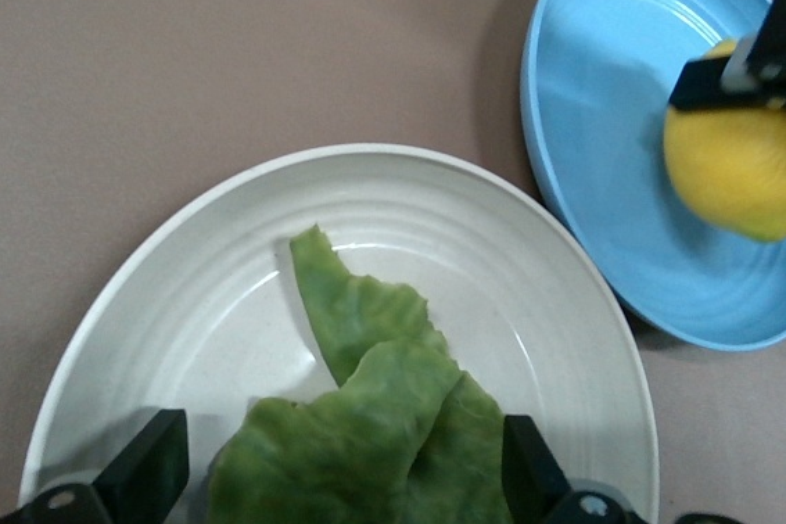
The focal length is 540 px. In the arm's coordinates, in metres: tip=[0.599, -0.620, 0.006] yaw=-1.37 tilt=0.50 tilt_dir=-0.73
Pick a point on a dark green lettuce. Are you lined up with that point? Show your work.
Dark green lettuce: pixel (362, 453)
Going straight down, the gripper lands at: (346, 440)
Error right in the image: about 0.001 m
Error up in the image: about -0.002 m
Image right, in the arm's axes = (cos(yaw), sin(yaw)) = (cos(-1.37), sin(-1.37)) = (0.199, -0.980)
Image up, in the arm's axes = (-sin(yaw), cos(yaw)) = (0.980, 0.199)
Move = error right * image right + error up * image up = 0.001 * (0.199, -0.980) + (-0.002) * (0.980, 0.199) = (-0.002, -0.001) m
Target = tip + move = (0.599, -0.620) + (-0.002, -0.001) = (0.597, -0.621) m
Length of the move = sqrt((-0.002)^2 + (-0.001)^2) = 0.002 m
Lined up (within 0.02 m)? 0.002 < 0.02, so yes
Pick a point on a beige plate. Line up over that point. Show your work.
Beige plate: pixel (194, 301)
Going straight down, the gripper lands at: (346, 440)
Error right in the image: about -0.047 m
Error up in the image: about 0.042 m
Image right, in the arm's axes = (cos(yaw), sin(yaw)) = (cos(-1.37), sin(-1.37)) = (0.199, -0.980)
Image up, in the arm's axes = (-sin(yaw), cos(yaw)) = (0.980, 0.199)
Move = error right * image right + error up * image up = -0.047 * (0.199, -0.980) + 0.042 * (0.980, 0.199) = (0.032, 0.054) m
Target = tip + move = (0.599, -0.620) + (0.032, 0.054) = (0.631, -0.566) m
Length of the move = sqrt(0.032^2 + 0.054^2) = 0.063 m
Already lined up (within 0.02 m)? 0.063 >= 0.02, so no
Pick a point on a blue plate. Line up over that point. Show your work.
Blue plate: pixel (598, 107)
Going straight down, the gripper lands at: (346, 440)
Error right in the image: about 0.124 m
Error up in the image: about 0.134 m
Image right, in the arm's axes = (cos(yaw), sin(yaw)) = (cos(-1.37), sin(-1.37)) = (0.199, -0.980)
Image up, in the arm's axes = (-sin(yaw), cos(yaw)) = (0.980, 0.199)
Move = error right * image right + error up * image up = 0.124 * (0.199, -0.980) + 0.134 * (0.980, 0.199) = (0.156, -0.095) m
Target = tip + move = (0.599, -0.620) + (0.156, -0.095) = (0.755, -0.715) m
Length of the move = sqrt(0.156^2 + (-0.095)^2) = 0.183 m
Already lined up (within 0.02 m)? 0.183 >= 0.02, so no
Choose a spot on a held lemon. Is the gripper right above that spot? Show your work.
Held lemon: pixel (743, 176)
Going straight down, the gripper lands at: (346, 440)
Error right in the image: about 0.146 m
Error up in the image: about 0.089 m
Image right, in the arm's axes = (cos(yaw), sin(yaw)) = (cos(-1.37), sin(-1.37)) = (0.199, -0.980)
Image up, in the arm's axes = (-sin(yaw), cos(yaw)) = (0.980, 0.199)
Move = error right * image right + error up * image up = 0.146 * (0.199, -0.980) + 0.089 * (0.980, 0.199) = (0.116, -0.125) m
Target = tip + move = (0.599, -0.620) + (0.116, -0.125) = (0.715, -0.745) m
Length of the move = sqrt(0.116^2 + (-0.125)^2) = 0.171 m
Lined up (within 0.02 m)? 0.171 >= 0.02, so no
